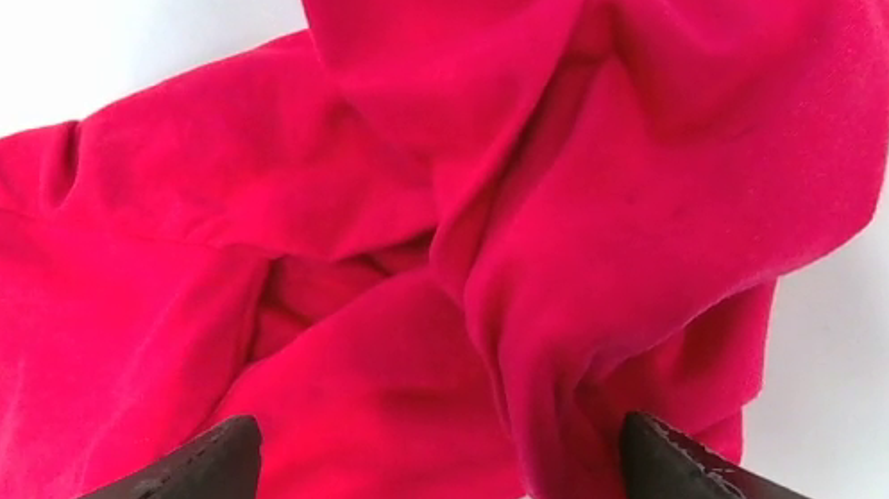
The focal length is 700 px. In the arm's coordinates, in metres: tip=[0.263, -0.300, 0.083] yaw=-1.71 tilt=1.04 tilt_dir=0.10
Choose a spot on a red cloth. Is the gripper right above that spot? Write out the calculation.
Red cloth: pixel (489, 213)
Where the gripper would land: (528, 429)
Offset right in the image ≈ 0.007 m (as if seen from straight overhead; perspective puts the point's pixel left of the landing spot)
Offset up in the image ≈ 0.051 m
Image right, in the arm's axes = (cos(yaw), sin(yaw)) = (cos(-1.71), sin(-1.71)) = (-0.139, -0.990)
Image up, in the arm's axes = (-sin(yaw), cos(yaw)) = (0.990, -0.139)
Move = offset right × image right + offset up × image up = 0.007 × (-0.139, -0.990) + 0.051 × (0.990, -0.139) = (0.050, -0.014) m
Target = tip + move = (0.263, -0.300) + (0.050, -0.014) = (0.313, -0.314) m
Length of the move = √(0.050² + (-0.014)²) = 0.052 m
Lined up (within 0.02 m)? 0.052 ≥ 0.02, so no
